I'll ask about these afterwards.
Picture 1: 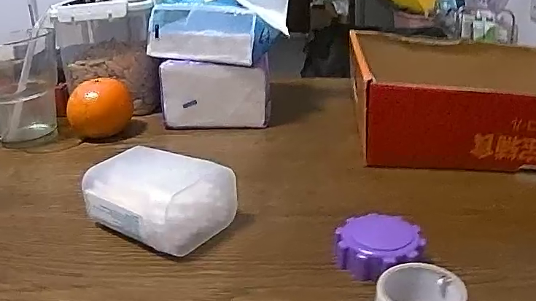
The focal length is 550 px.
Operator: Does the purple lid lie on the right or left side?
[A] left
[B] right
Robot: [B] right
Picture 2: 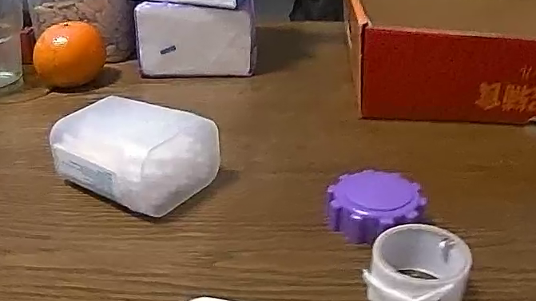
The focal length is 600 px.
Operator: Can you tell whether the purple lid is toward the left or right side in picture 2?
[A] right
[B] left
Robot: [A] right
